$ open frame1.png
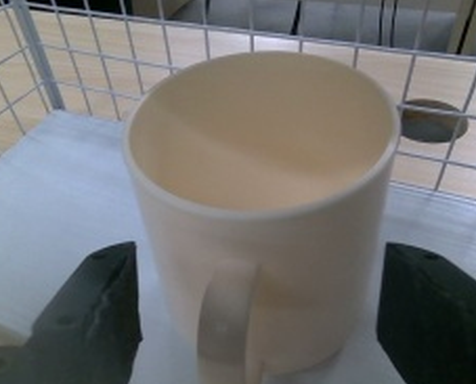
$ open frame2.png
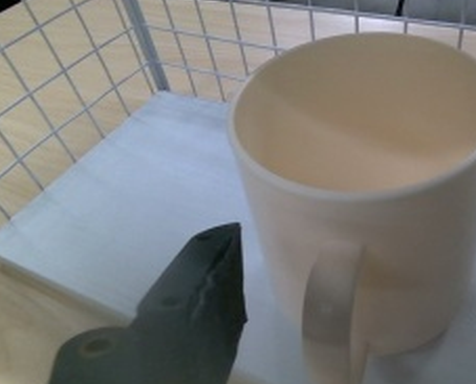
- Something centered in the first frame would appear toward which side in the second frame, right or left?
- right
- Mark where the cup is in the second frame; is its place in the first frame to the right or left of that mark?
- left
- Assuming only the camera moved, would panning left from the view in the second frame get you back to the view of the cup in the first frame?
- no
